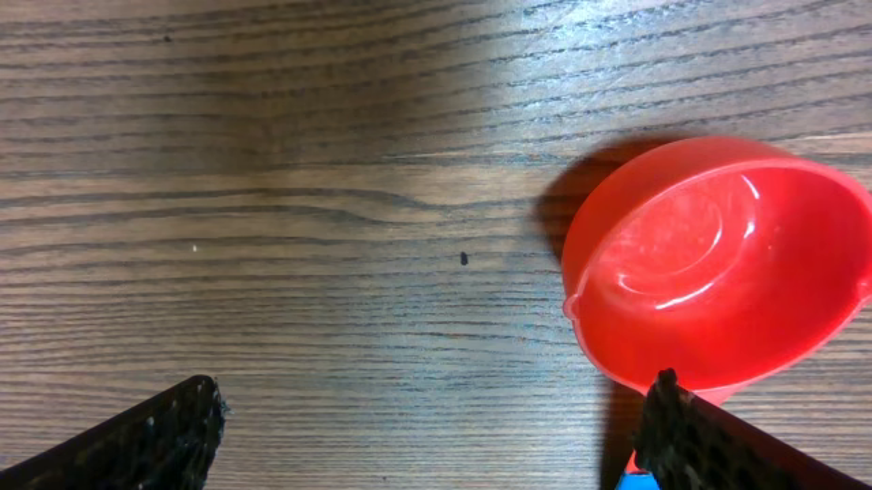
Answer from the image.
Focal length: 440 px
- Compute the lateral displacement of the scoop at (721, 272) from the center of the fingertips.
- Right 8.0 cm
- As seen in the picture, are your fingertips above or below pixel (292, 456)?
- Above
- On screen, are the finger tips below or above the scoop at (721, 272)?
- Below
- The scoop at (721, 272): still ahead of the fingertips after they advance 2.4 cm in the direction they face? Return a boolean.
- True
